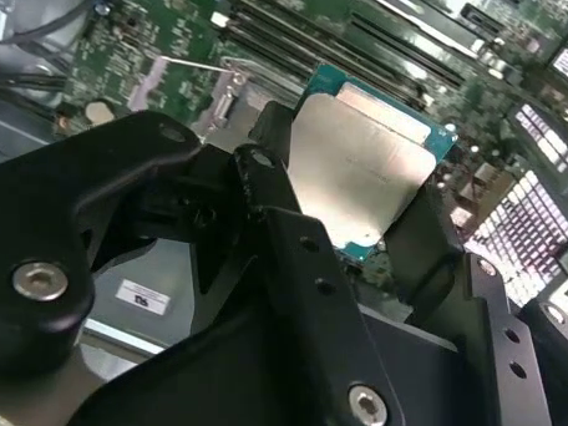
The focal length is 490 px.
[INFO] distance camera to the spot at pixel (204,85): 35 cm
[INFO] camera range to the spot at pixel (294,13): 32 cm
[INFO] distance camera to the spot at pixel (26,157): 8 cm
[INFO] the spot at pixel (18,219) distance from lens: 7 cm
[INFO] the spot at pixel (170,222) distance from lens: 10 cm
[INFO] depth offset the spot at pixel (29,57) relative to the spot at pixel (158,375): 31 cm
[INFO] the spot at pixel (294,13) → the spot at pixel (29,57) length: 20 cm
